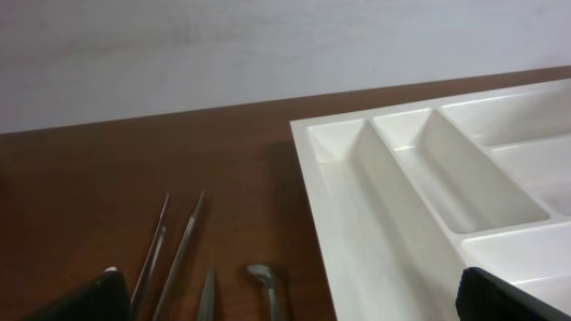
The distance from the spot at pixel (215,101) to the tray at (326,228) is 40.6 centimeters.
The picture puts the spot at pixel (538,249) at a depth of 24.7 centimeters.
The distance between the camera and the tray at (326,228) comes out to 26.7 centimeters.
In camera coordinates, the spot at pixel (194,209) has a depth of 38.7 centimeters.
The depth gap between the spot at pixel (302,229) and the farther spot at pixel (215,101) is 27.2 centimeters.
